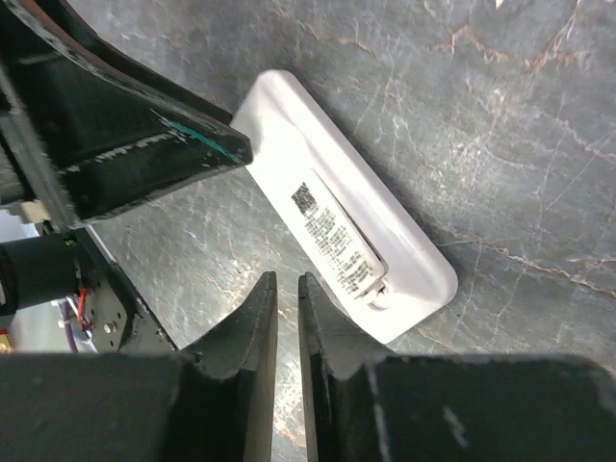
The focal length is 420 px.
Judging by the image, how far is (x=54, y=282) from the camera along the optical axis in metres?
0.359

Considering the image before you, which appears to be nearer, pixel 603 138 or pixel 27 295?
pixel 603 138

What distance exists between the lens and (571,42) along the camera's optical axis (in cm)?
13.2

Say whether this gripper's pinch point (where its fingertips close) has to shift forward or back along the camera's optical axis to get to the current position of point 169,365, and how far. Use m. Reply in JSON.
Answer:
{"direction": "back", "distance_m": 0.111}

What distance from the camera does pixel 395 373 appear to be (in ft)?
0.124

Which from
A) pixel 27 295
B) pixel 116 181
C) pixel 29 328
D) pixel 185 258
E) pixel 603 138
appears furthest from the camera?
pixel 29 328

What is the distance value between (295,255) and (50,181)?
11.9 cm

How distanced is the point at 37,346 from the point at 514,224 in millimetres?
620

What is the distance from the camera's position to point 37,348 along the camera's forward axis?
55.3 centimetres

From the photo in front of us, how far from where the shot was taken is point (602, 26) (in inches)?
5.00

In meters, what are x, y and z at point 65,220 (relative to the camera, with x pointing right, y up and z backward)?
(-0.096, 0.004, -0.160)

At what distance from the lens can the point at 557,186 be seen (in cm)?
14.1

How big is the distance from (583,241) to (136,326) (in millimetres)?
330

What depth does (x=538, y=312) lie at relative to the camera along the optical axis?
0.499 ft

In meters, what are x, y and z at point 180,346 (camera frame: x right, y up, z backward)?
(-0.098, -0.089, -0.316)

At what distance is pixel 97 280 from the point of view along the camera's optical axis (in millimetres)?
366

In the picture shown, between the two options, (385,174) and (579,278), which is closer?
(579,278)

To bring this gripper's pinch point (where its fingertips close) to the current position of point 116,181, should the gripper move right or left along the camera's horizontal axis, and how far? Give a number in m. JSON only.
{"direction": "left", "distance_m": 0.074}

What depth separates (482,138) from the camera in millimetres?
154

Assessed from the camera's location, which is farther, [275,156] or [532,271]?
[275,156]

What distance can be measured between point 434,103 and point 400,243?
5.6 centimetres

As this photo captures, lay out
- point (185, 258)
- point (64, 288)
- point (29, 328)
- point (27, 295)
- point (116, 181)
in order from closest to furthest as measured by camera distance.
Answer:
1. point (116, 181)
2. point (185, 258)
3. point (27, 295)
4. point (64, 288)
5. point (29, 328)

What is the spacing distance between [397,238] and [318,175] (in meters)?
0.043

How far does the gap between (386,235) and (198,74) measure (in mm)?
158

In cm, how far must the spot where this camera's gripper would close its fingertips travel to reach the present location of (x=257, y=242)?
9.3

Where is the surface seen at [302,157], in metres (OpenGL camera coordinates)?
(-0.002, 0.032, -0.182)

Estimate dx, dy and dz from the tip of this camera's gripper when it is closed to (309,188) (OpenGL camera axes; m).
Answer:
(0.008, 0.036, -0.032)
